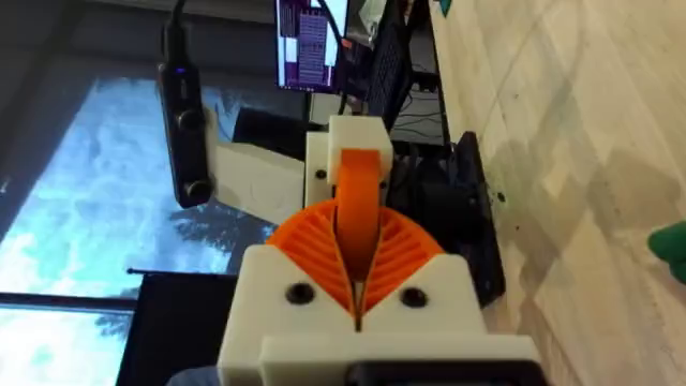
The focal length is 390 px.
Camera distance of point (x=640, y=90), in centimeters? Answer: 23.3 centimeters.
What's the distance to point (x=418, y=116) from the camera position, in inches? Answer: 101.3 inches.
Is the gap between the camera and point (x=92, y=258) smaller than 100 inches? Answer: Yes.
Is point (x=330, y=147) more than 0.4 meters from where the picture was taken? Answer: No.
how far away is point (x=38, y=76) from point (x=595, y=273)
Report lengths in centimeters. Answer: 310.8 centimeters.
